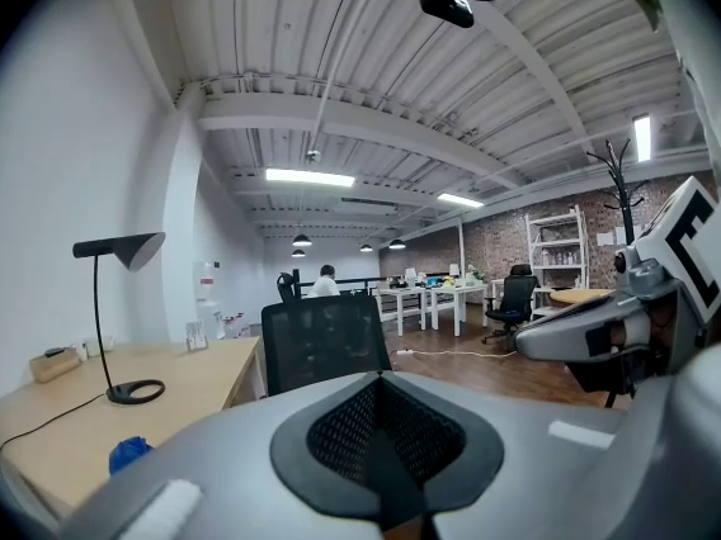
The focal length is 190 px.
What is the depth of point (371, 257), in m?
5.390
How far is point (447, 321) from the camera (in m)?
3.804
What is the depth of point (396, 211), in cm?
493.0
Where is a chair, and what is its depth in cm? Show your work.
Pixel: (325, 340)
Endpoints: (266, 351), (381, 326)
Span in pixels = √((381 − 266)² + (351 − 326)²) = 118 px
Real span ≈ 48.2 cm
Depth = focal length × real span / span in pixels = 190 × 48.2 / 118 = 77.6 cm
